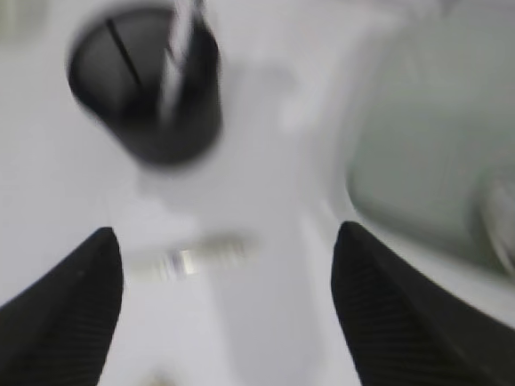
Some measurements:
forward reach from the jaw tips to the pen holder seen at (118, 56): 17.8 cm
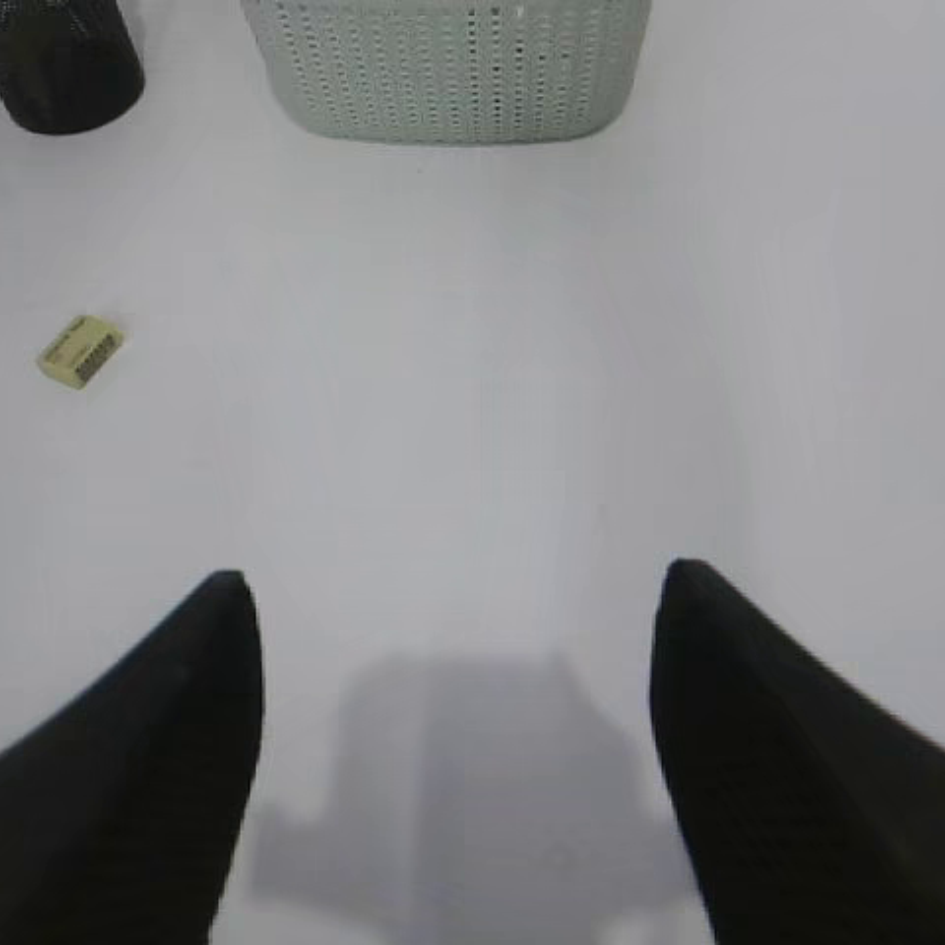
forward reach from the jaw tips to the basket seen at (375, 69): 39.3 cm
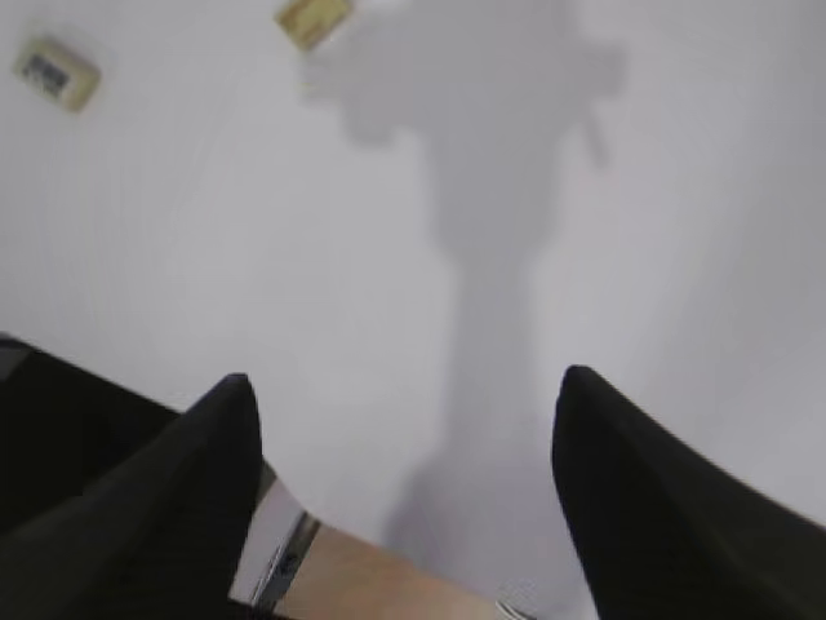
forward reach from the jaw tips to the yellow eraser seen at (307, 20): 21.9 cm
